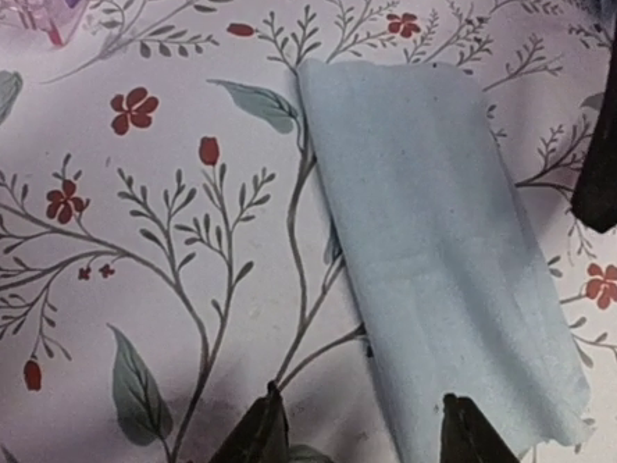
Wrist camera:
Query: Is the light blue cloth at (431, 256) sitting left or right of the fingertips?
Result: right
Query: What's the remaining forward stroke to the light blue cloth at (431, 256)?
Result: 2.1 inches
